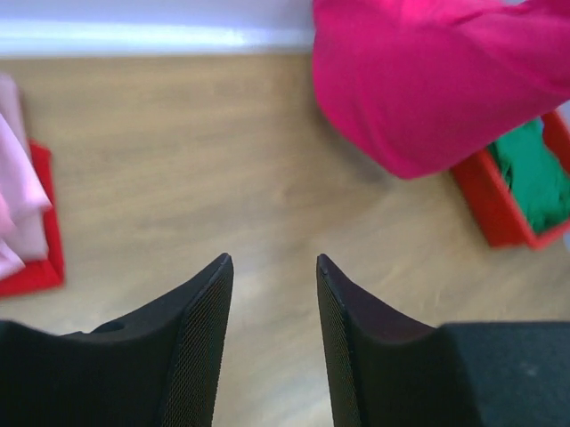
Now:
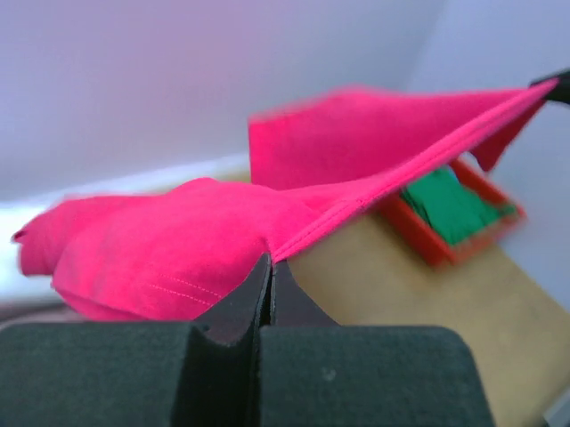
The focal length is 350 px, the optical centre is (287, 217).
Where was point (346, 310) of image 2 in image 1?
[390, 288]
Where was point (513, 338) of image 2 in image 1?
hidden
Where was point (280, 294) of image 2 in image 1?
on the gripper
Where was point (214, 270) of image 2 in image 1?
moved
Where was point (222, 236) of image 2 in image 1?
out of view
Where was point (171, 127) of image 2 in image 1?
out of view
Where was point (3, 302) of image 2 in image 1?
out of view
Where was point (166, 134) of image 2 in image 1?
out of view
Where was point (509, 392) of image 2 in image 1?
hidden
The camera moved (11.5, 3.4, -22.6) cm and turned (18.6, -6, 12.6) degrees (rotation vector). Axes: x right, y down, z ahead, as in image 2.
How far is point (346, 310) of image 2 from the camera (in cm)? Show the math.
Match in image 1: (390, 288)
Lens distortion: small
Without the rotation = (390, 288) rotated by (-18.6, 6, -12.6) degrees = (476, 390)
Shift in x = 476 - 346 = 130 px
Pixels from centre = 476 - 287 = 189 px
Depth = (focal length * move right - pixels from centre * move ahead) / shift = (350 * 11.5 - 189 * (-22.6)) / 130 = (4025 - (-4271.4)) / 130 = 8296.4 / 130 = 63.8 cm
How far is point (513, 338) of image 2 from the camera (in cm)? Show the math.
Match in image 1: hidden, so can't triangulate
Depth by eye: about 66.3 cm
